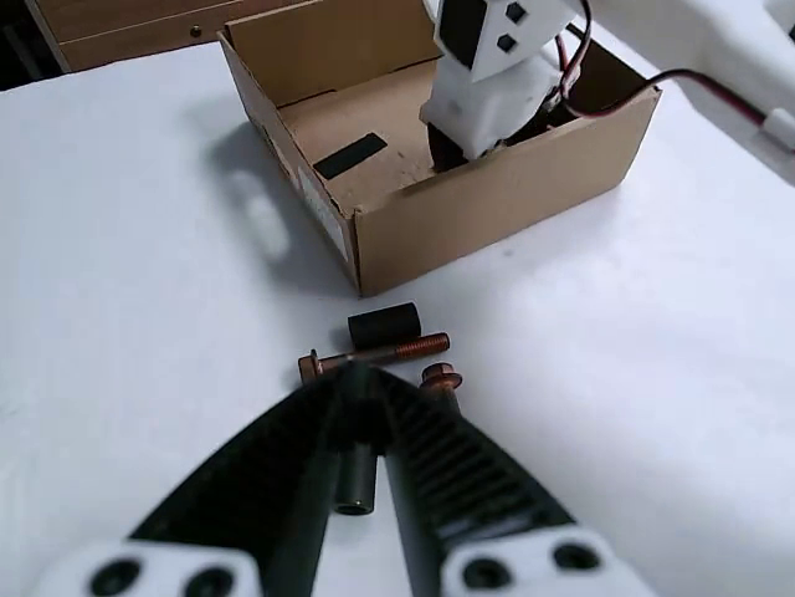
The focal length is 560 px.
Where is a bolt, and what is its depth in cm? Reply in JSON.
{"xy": [395, 351], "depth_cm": 26.8}
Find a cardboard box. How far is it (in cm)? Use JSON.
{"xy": [329, 74], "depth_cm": 39.8}
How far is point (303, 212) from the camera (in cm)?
34.0
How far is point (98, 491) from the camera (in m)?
0.24
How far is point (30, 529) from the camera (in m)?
0.23
